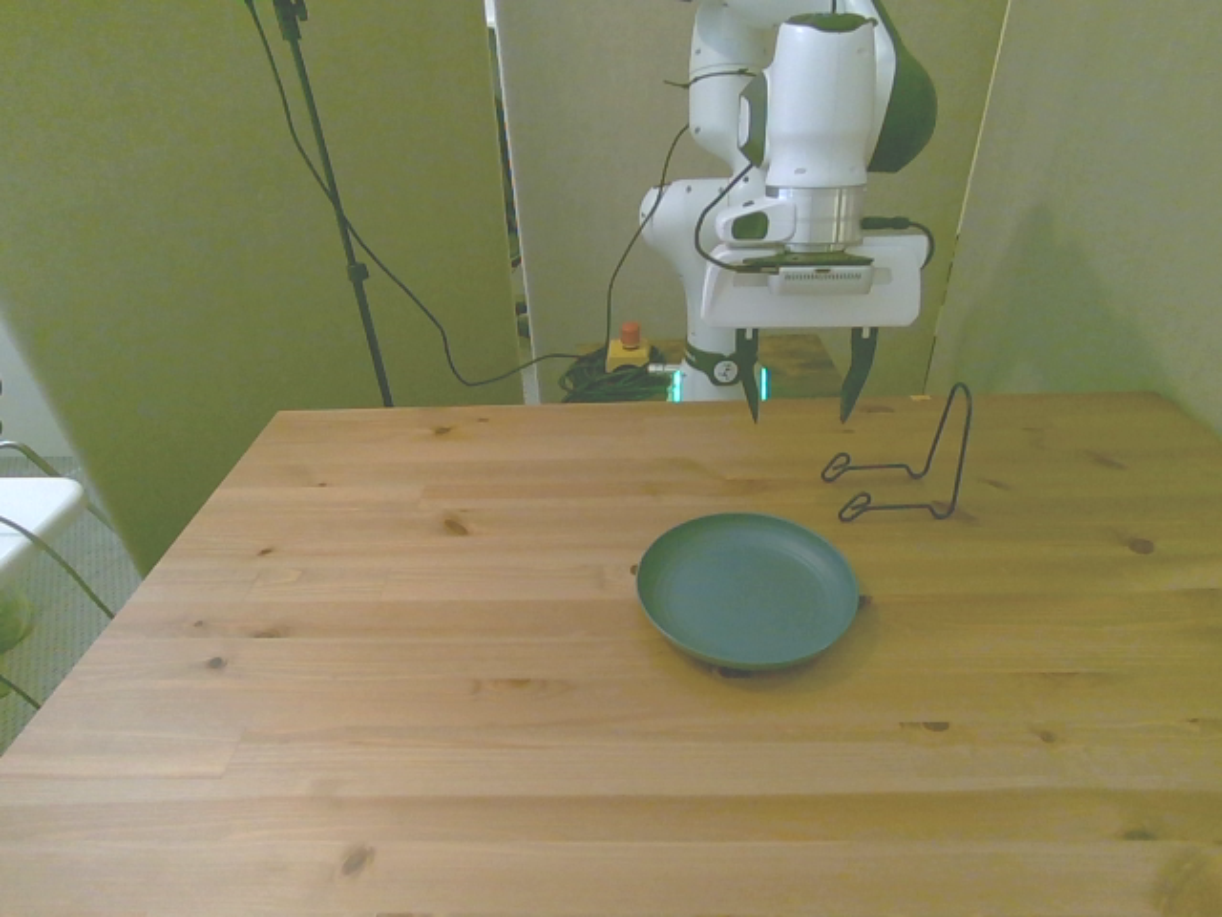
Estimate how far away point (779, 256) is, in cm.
65.8
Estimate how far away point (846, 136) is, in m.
0.594
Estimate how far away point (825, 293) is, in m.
0.669
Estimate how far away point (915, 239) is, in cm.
65.5
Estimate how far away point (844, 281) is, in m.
0.666
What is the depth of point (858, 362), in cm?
70.0
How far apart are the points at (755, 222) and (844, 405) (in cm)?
20.2
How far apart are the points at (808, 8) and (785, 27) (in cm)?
21.9
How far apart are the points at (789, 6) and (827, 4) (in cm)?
4.1
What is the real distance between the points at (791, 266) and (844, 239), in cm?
5.2
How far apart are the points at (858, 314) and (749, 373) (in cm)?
11.2
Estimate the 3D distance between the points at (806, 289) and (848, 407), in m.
0.127
